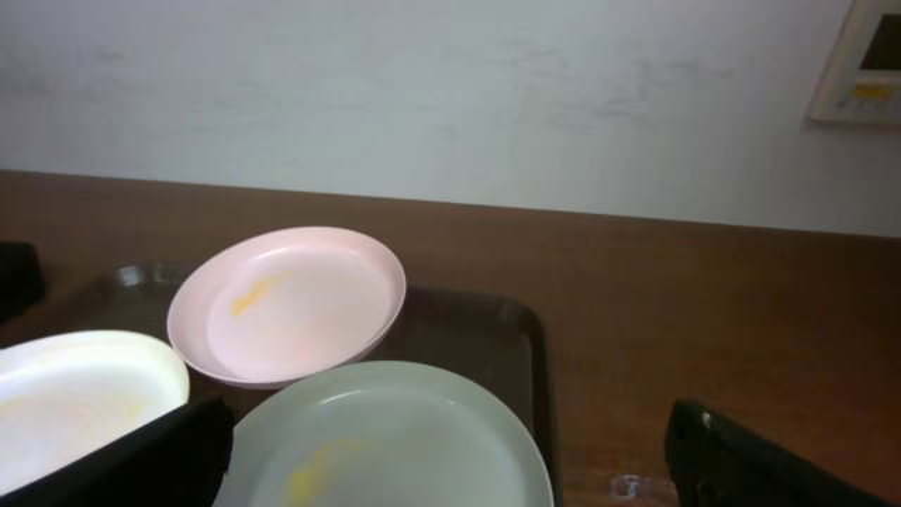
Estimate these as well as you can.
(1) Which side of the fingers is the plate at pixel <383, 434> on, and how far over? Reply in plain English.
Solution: The left-right offset of the plate at pixel <383, 434> with respect to the end effector is 1.6 inches left.
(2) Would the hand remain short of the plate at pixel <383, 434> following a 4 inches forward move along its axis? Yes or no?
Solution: yes
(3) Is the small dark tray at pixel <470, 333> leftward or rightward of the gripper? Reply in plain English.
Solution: Relative to the end effector, the small dark tray falls on the right.
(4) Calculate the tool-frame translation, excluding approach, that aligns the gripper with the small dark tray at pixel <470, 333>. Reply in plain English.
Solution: To line the gripper up with the small dark tray at pixel <470, 333> in its own frame, it should move 0.7 inches right and 6.0 inches down.
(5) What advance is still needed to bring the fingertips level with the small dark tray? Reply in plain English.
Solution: The axial distance from the jaws to the small dark tray is 9.9 inches.
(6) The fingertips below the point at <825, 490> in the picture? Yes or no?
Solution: No.
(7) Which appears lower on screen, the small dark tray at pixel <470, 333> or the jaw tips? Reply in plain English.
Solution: In the photo, the jaw tips appear lower than the small dark tray at pixel <470, 333>.
